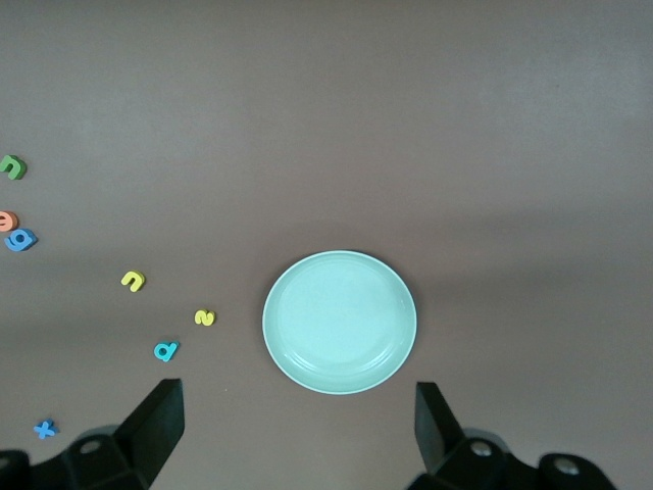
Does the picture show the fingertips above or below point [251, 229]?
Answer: In the picture, the fingertips are below point [251, 229].
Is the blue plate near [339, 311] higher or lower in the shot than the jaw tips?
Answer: In the shot, the blue plate near [339, 311] appears higher than the jaw tips.
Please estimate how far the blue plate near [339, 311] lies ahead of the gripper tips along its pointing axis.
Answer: 36 cm or so.
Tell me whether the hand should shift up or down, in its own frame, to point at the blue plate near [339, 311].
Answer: Shift down.
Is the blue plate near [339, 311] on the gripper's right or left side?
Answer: I'm going with right.
